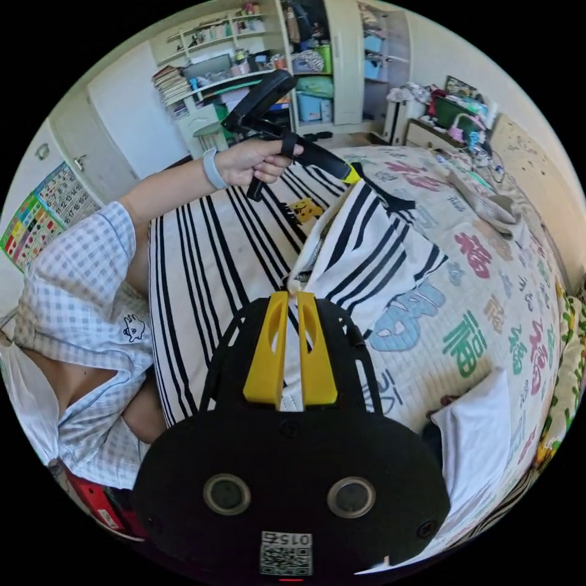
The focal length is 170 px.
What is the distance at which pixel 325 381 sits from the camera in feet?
0.210

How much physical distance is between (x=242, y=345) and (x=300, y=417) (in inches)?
1.74

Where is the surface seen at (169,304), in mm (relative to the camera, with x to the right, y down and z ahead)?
(-251, 14, 292)

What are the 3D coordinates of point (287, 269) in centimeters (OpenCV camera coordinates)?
(-1.1, -4.9, 29.0)

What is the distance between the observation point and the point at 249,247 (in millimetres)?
320

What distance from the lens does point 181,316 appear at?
280mm

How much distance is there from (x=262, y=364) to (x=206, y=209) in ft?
1.548

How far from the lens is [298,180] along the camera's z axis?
39.8cm

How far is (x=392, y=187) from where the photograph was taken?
14.94 inches

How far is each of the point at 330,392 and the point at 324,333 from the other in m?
0.031

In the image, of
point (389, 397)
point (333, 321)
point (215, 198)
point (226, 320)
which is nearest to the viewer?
point (333, 321)

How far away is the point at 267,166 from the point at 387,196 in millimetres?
323

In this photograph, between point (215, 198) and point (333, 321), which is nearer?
point (333, 321)

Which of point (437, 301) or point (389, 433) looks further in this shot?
point (437, 301)

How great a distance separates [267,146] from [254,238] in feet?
0.582

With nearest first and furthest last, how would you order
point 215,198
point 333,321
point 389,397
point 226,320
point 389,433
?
point 389,433 < point 333,321 < point 389,397 < point 226,320 < point 215,198

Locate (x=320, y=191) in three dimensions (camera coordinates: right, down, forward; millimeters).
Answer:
(66, -261, 371)

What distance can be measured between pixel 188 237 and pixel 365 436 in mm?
459

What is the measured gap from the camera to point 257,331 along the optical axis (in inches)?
3.41

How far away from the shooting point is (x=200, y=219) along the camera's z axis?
375mm

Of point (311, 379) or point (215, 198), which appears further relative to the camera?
point (215, 198)

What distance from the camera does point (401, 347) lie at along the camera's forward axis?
0.736 feet

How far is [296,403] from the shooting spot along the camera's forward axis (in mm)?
215
